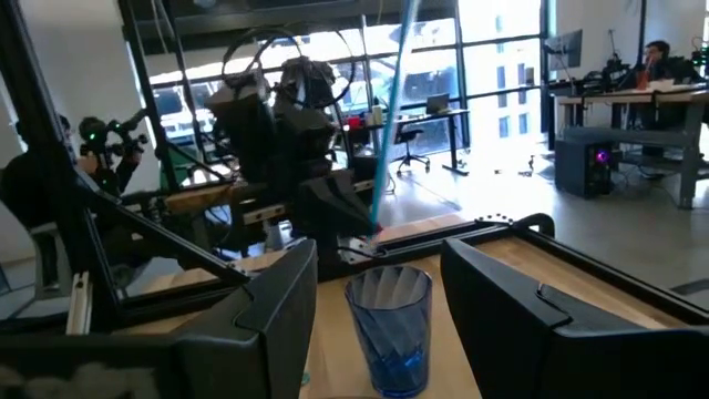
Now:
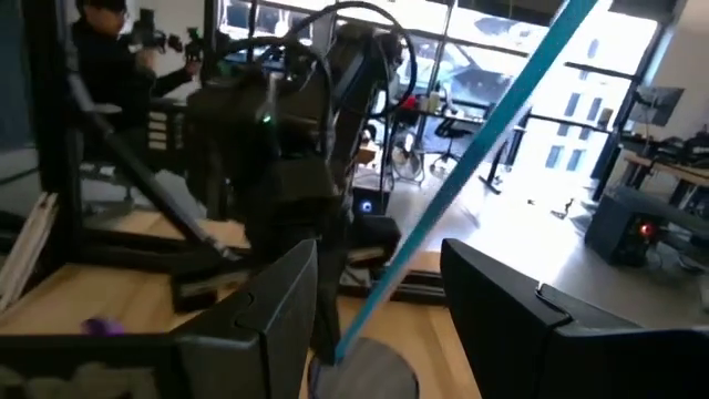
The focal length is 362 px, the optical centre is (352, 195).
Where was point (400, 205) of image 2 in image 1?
[384, 216]
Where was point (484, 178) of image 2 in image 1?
[449, 166]
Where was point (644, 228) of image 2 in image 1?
[600, 156]
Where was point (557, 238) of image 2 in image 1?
[533, 193]
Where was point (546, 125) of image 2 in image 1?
[486, 101]
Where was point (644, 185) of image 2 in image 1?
[585, 121]
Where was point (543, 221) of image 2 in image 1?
[514, 183]
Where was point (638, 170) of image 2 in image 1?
[575, 109]
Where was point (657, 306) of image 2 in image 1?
[638, 218]
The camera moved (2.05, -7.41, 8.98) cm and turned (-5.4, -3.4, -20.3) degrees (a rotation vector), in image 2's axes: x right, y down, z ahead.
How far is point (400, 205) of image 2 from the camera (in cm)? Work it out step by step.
Match in image 1: (384, 216)
Lens distortion: small
Corrected for the turn = (384, 216) rotated by (5.4, 3.4, 20.3) degrees = (402, 196)
Shift in y = 196 − 205 = -9 px, too small to triangulate
Depth ≈ 321.2 cm
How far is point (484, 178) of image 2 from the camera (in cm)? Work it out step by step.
Match in image 1: (449, 166)
Lens distortion: small
Corrected for the turn = (449, 166) rotated by (5.4, 3.4, 20.3) degrees = (483, 172)
Shift in y = 172 − 178 = -6 px, too small to triangulate
Depth ≈ 436.5 cm
